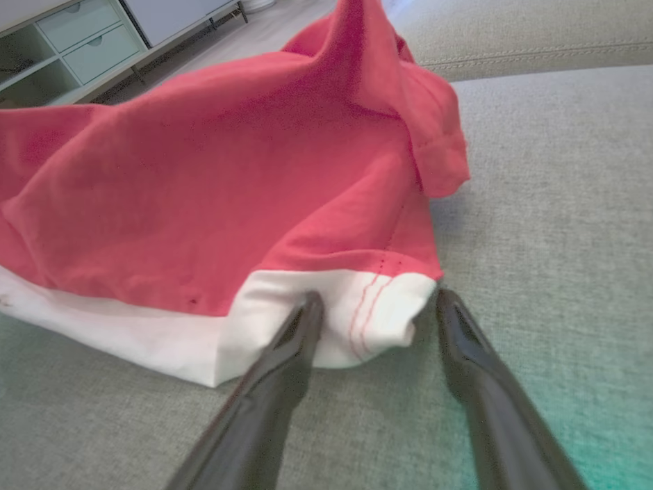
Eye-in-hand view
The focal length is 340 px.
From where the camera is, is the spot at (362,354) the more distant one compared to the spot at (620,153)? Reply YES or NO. NO.
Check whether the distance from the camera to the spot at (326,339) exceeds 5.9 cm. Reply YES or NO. YES.
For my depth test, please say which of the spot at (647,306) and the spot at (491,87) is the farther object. The spot at (491,87).
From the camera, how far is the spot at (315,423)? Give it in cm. Roughly 9 cm.
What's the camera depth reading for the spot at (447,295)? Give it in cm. Roughly 10 cm.
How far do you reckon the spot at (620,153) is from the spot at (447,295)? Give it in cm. Roughly 11 cm.
